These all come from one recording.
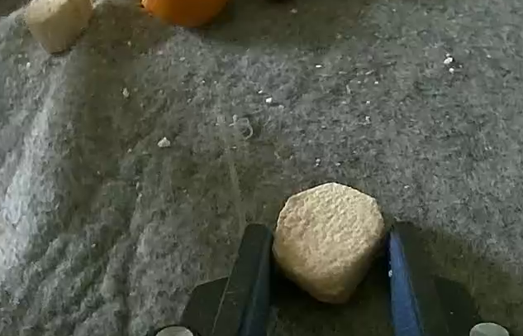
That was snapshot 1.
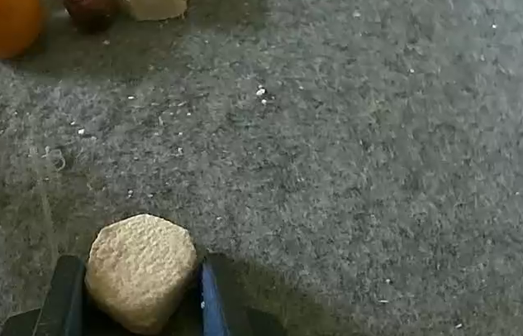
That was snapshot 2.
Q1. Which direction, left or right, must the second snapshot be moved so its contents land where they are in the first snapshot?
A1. right

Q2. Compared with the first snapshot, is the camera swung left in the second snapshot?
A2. no

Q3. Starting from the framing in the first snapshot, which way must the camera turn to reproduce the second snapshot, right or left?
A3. right

